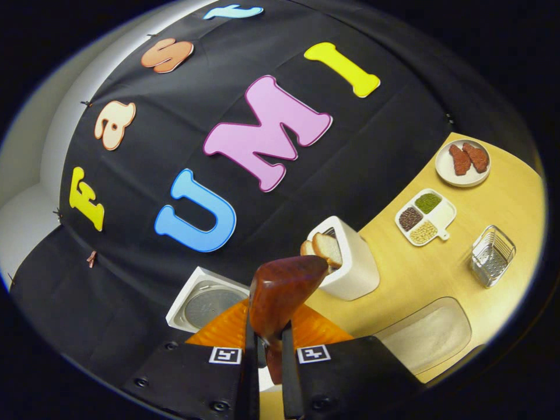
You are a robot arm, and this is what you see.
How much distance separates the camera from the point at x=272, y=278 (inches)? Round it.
3 inches
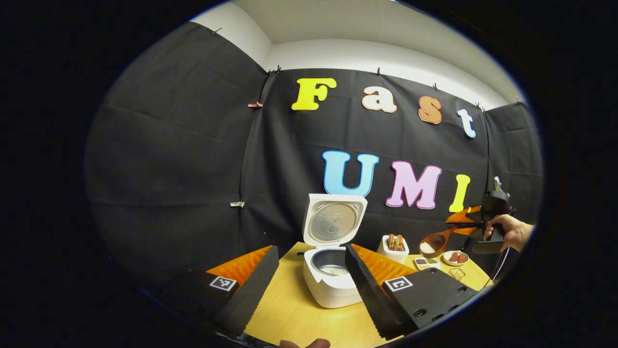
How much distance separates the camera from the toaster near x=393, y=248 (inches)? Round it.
22 inches
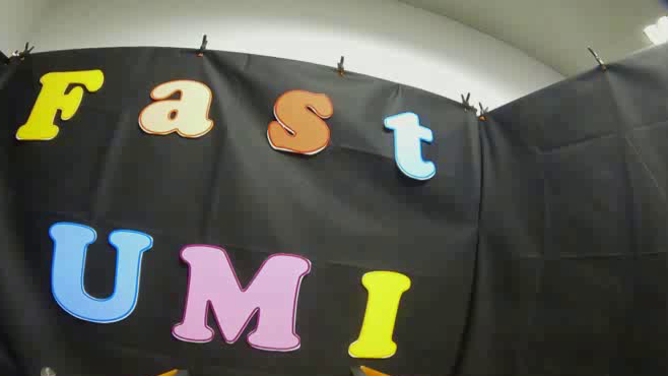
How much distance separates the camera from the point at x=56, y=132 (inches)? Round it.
30 inches
